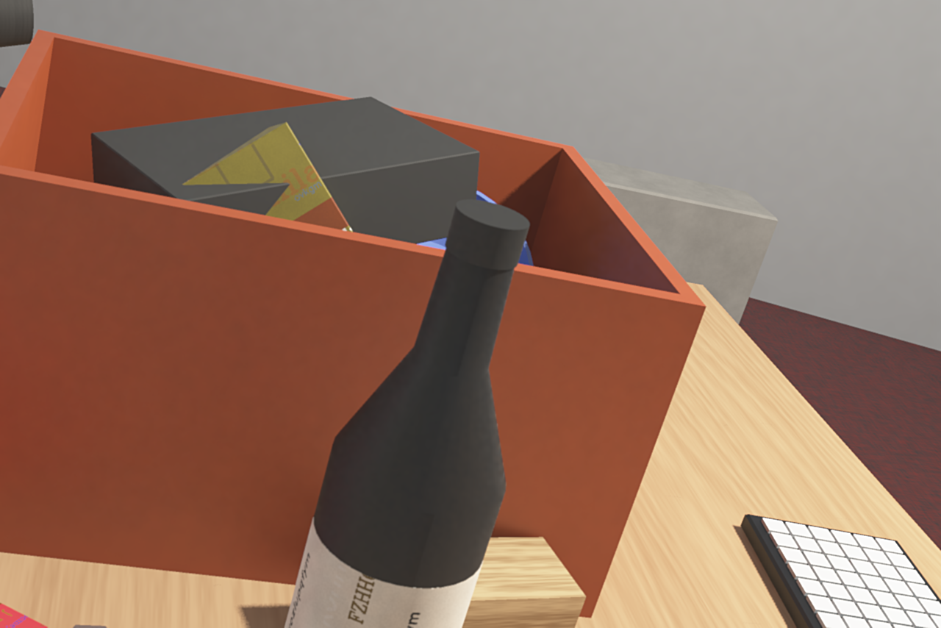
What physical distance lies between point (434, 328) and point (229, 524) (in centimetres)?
28.0

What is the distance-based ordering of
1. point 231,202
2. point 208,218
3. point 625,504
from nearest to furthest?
point 208,218
point 231,202
point 625,504

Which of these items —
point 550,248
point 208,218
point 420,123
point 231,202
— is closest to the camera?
point 208,218

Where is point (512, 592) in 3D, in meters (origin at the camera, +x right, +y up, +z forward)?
(0.024, -0.155, 0.709)

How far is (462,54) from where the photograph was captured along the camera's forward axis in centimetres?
390.1

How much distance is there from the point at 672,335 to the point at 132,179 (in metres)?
0.325

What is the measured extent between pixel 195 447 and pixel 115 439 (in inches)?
1.67

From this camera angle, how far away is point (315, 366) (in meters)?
0.696

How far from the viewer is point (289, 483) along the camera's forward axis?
2.375 feet

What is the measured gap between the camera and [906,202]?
3.977m

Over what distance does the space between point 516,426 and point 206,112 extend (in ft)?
1.153

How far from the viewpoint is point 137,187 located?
74.0cm

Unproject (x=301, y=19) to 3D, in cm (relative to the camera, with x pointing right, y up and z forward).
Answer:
(-51.7, 89.9, 389.5)

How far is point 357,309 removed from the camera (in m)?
0.686

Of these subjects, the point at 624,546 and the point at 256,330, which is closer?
the point at 256,330

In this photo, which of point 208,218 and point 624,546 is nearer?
point 208,218

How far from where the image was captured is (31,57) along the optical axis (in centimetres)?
81.6

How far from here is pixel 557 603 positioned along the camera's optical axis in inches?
28.29

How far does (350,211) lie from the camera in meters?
0.764

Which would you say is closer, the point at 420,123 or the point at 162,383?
the point at 162,383

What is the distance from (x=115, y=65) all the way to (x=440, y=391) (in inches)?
19.48

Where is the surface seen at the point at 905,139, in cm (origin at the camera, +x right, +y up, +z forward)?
(133.1, 53.4, 390.5)

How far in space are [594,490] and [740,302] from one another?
1450mm
